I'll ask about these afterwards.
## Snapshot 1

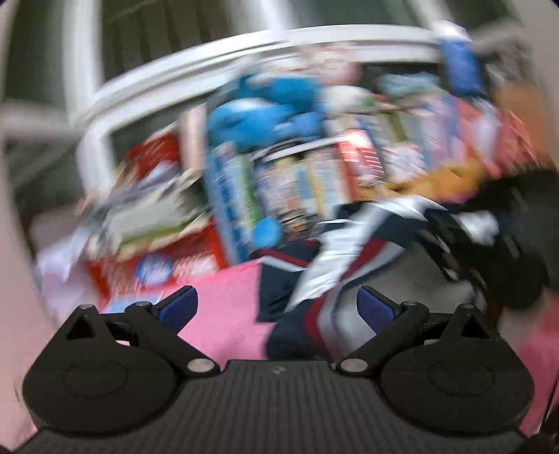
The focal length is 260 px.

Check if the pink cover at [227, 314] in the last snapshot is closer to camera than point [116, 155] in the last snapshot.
Yes
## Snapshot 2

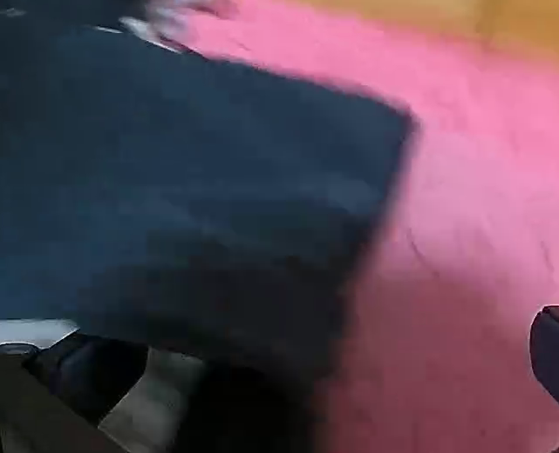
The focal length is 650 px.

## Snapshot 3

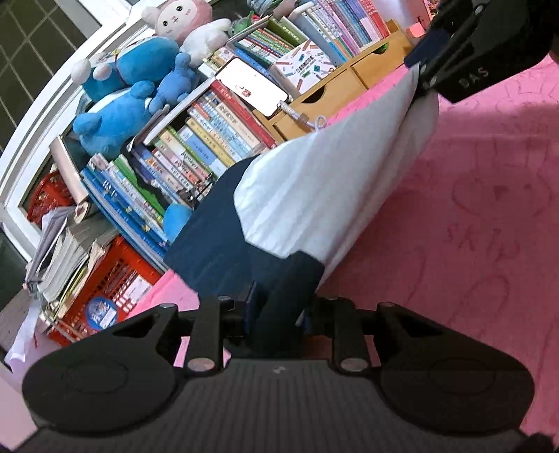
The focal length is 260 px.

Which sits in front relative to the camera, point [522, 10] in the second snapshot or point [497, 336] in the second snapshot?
Point [497, 336] in the second snapshot
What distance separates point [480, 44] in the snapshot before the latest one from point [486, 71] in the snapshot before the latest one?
0.032 m
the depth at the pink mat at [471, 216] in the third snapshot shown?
0.136 m
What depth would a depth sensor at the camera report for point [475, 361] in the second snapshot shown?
0.206 m
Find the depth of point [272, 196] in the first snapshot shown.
0.631 m
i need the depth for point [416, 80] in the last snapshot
0.128 m
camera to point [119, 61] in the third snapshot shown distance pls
0.390 m
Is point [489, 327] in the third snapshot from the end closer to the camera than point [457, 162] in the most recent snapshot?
Yes
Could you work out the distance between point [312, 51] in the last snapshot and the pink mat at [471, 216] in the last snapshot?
0.509 m
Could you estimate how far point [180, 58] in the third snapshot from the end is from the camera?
0.634 m
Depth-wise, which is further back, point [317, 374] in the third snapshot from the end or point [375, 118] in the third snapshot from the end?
Point [375, 118] in the third snapshot from the end
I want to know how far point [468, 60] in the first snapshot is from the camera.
0.572 m
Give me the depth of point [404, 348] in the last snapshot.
0.062 m
